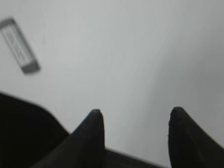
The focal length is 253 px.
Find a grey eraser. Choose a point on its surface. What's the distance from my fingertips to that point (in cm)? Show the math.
Where the fingertips would meet: pixel (138, 129), depth: about 12.1 cm
Grey eraser: pixel (19, 45), depth: about 25.1 cm
Forward = object depth - fingertip depth = 25.1 - 12.1 = 13.0 cm
Right of the fingertips: about -11.8 cm
Down from the fingertips: about -5.6 cm
Distance = sqrt(forward^2 + right^2 + down^2) = sqrt(13.0^2 + (-11.8)^2 + (-5.6)^2) = 18.4 cm
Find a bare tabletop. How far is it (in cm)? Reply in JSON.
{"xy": [191, 29], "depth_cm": 27.0}
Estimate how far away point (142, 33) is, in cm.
26.7
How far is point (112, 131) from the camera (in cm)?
28.5
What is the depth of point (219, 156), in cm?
8.0
